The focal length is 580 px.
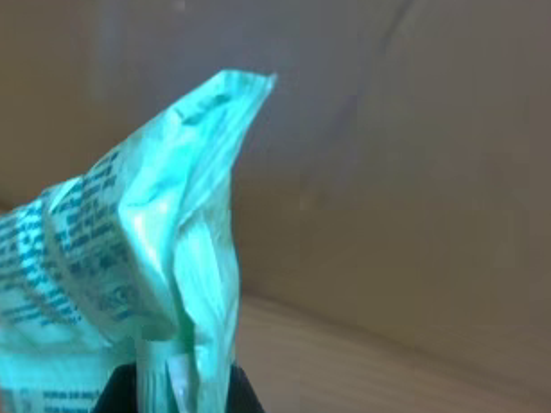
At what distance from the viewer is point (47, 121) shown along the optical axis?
35.7 centimetres

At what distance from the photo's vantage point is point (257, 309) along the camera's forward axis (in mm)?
443

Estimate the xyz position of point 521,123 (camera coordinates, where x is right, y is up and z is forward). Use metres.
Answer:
(0.115, 0.040, 0.299)

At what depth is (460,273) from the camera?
389mm

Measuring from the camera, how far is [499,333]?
1.401 ft

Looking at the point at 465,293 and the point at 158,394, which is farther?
the point at 465,293

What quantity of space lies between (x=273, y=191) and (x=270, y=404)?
14.8cm

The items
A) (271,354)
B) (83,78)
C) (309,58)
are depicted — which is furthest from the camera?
(271,354)

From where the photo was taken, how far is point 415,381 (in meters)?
0.45

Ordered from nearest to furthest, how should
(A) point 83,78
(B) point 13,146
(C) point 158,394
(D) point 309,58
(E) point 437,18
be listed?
(C) point 158,394
(E) point 437,18
(D) point 309,58
(A) point 83,78
(B) point 13,146

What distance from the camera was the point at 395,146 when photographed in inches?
12.69

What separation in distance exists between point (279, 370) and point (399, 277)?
106mm

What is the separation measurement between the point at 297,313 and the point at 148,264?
388 mm

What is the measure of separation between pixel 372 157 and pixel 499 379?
9.22 inches

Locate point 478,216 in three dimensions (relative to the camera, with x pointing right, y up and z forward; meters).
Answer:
(0.111, -0.005, 0.349)

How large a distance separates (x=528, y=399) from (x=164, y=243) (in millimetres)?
464

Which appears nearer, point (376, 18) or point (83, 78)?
point (376, 18)

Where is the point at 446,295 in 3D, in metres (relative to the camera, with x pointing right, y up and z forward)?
(0.109, -0.058, 0.407)

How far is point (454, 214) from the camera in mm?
351

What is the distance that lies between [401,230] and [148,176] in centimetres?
30.8

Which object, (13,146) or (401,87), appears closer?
(401,87)

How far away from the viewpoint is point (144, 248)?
7.2cm

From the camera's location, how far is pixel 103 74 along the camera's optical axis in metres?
0.32
